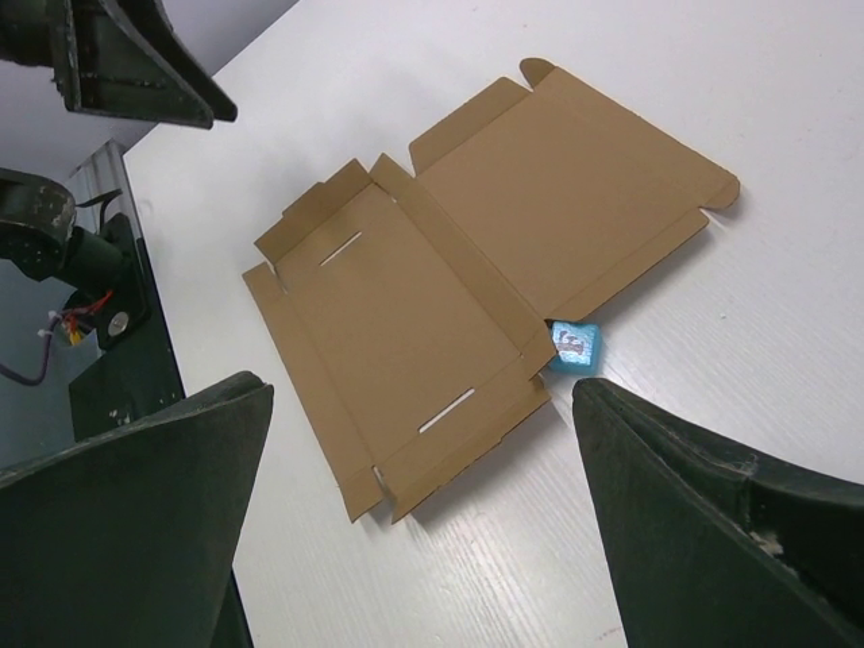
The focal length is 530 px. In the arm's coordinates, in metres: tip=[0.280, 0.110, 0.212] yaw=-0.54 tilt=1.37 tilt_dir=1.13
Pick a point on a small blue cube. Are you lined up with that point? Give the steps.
Small blue cube: pixel (577, 343)
Spot straight below the gripper: (564, 496)
Gap right in the image: about 0.021 m
Gap up in the image: about 0.090 m
Image right, in the arm's axes = (cos(yaw), sin(yaw)) = (cos(-0.54), sin(-0.54)) = (0.858, -0.514)
Image up, in the arm's axes = (-sin(yaw), cos(yaw)) = (0.514, 0.858)
Move = gap right * image right + gap up * image up = 0.021 * (0.858, -0.514) + 0.090 * (0.514, 0.858) = (0.064, 0.066) m
New position = tip + move = (0.280, 0.110) + (0.064, 0.066) = (0.344, 0.176) m
Length of the move = sqrt(0.064^2 + 0.066^2) = 0.092 m
Lined up (within 0.02 m)? 0.092 >= 0.02, so no
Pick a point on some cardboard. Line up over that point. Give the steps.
Cardboard: pixel (412, 289)
Spot straight below the gripper: (564, 496)
Gap right in the image: about -0.105 m
Gap up in the image: about 0.169 m
Image right, in the arm's axes = (cos(yaw), sin(yaw)) = (cos(-0.54), sin(-0.54)) = (0.858, -0.514)
Image up, in the arm's axes = (-sin(yaw), cos(yaw)) = (0.514, 0.858)
Move = gap right * image right + gap up * image up = -0.105 * (0.858, -0.514) + 0.169 * (0.514, 0.858) = (-0.003, 0.199) m
New position = tip + move = (0.280, 0.110) + (-0.003, 0.199) = (0.277, 0.309) m
Length of the move = sqrt((-0.003)^2 + 0.199^2) = 0.199 m
Already lined up (within 0.02 m)? 0.199 >= 0.02, so no
